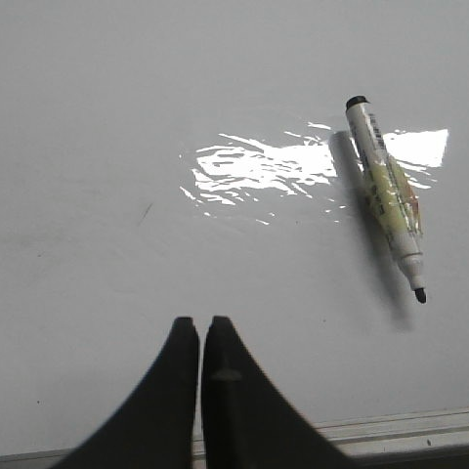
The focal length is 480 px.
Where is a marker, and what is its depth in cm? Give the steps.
Position in the image: (393, 204)
Edge pixels: (345, 104), (422, 265)
Span in pixels = sqrt((422 - 345)^2 + (265 - 104)^2) = 178 px
Real span: about 10.9 cm
Distance = focal length * real span / span in pixels = 480 * 10.9 / 178 = 29.4 cm
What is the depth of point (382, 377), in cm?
26.9
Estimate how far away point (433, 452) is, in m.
0.252
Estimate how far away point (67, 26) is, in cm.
35.1
